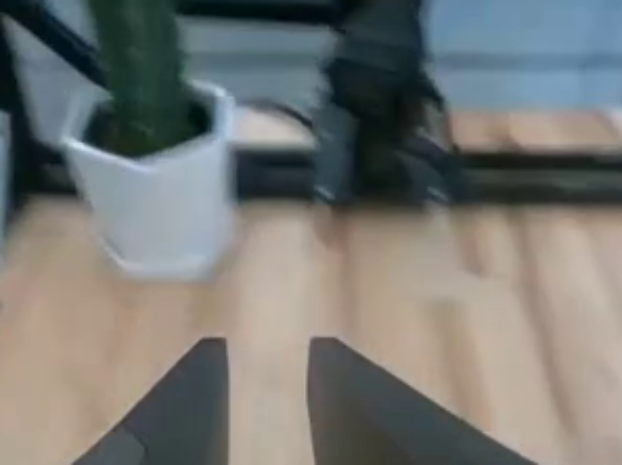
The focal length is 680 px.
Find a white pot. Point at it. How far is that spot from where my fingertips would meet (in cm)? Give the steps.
Where the fingertips would meet: at (278, 358), depth ≈ 10.9 cm
White pot: at (160, 197), depth ≈ 53.8 cm
Forward = object depth - fingertip depth = 53.8 - 10.9 = 42.9 cm
Right of the fingertips ≈ -5.2 cm
Down from the fingertips ≈ -5.3 cm
Straight-line distance = √(forward² + right² + down²) = √(42.9² + (-5.2)² + (-5.3)²) = 43.5 cm
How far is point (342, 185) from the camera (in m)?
0.665
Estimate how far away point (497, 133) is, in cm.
74.1
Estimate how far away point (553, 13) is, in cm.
283.2
